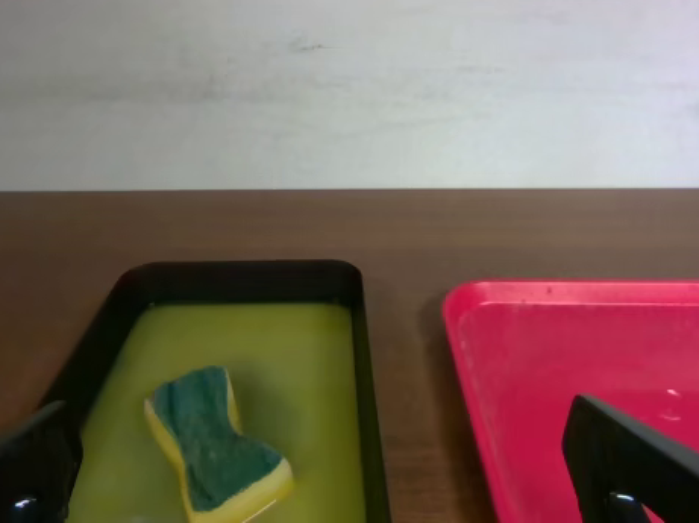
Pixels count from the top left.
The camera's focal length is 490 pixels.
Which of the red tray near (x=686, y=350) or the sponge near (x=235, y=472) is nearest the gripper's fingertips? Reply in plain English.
The hand is nearer to either the red tray near (x=686, y=350) or the sponge near (x=235, y=472), and that one is the sponge.
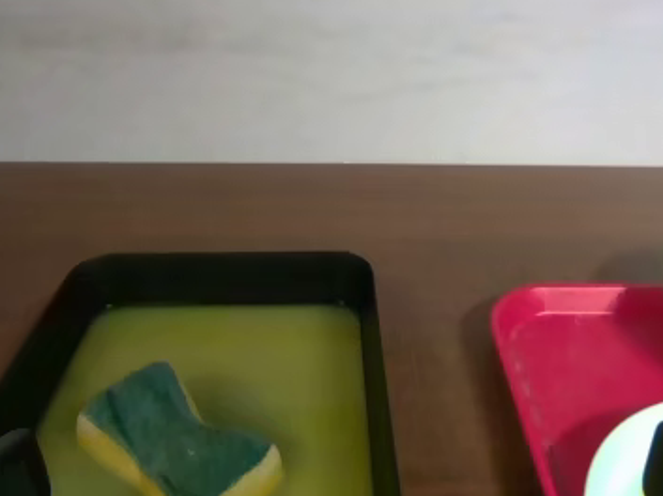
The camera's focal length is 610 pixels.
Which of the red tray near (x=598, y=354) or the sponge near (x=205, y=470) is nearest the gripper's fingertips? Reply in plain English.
The hand is nearer to either the red tray near (x=598, y=354) or the sponge near (x=205, y=470), and that one is the sponge.
